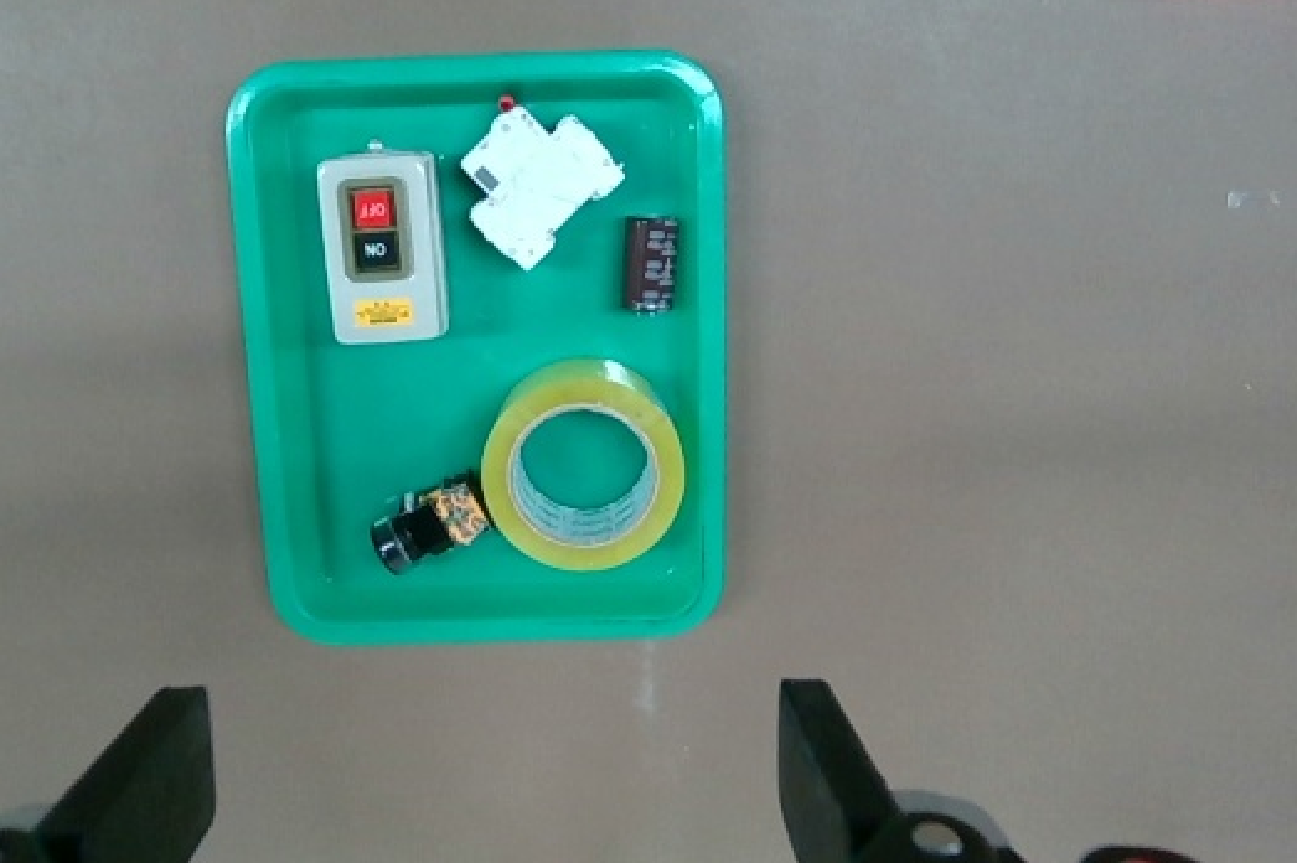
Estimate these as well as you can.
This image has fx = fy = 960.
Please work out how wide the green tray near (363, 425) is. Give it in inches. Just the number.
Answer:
10.4
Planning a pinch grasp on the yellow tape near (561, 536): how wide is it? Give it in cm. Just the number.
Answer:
10.9
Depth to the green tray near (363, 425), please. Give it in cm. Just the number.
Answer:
56.9
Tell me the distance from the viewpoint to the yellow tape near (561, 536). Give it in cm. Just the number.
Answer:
53.9
